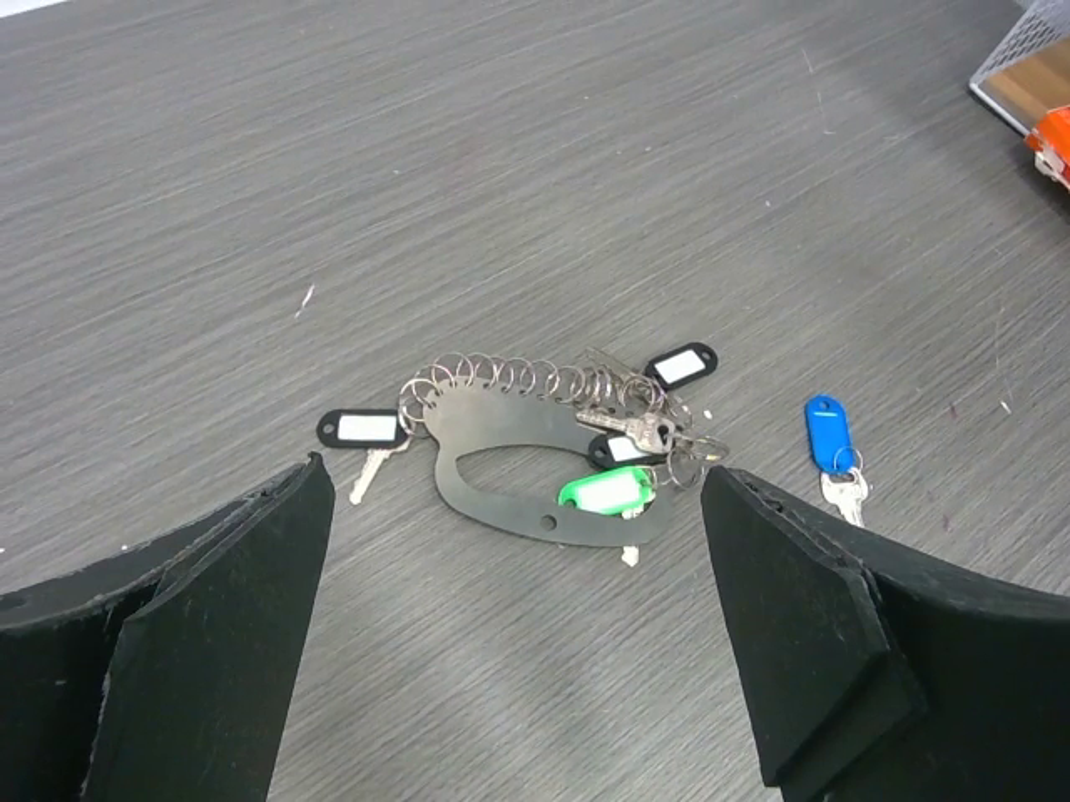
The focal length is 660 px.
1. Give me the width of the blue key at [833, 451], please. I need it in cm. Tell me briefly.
Measured across, the blue key at [833, 451] comes to 2.3 centimetres.
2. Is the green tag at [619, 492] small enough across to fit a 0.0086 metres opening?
no
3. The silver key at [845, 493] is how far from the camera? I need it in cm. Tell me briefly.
The range from the camera to the silver key at [845, 493] is 35.3 centimetres.
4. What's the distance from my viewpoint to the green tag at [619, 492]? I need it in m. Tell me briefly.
In this image, the depth of the green tag at [619, 492] is roughly 0.336 metres.
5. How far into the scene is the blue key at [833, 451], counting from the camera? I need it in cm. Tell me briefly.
The distance from the camera to the blue key at [833, 451] is 36.0 centimetres.
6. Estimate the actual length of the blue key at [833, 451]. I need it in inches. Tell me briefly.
The longest measurement of the blue key at [833, 451] is around 1.8 inches.
